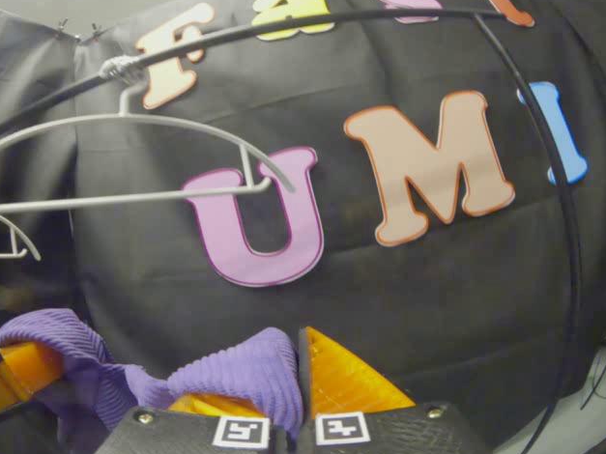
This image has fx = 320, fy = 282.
depth at the purple garment @ [245, 377] = 10 cm
depth order point [214, 85] vs point [123, 263] - farther = point [214, 85]
point [266, 217] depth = 65 cm
point [214, 85] ↔ the purple garment @ [245, 377] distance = 80 cm
real distance point [123, 263] to point [521, 363] = 97 cm
point [521, 363] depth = 55 cm
point [42, 229] depth (from camera) = 49 cm
sensor-to-point [228, 303] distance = 63 cm
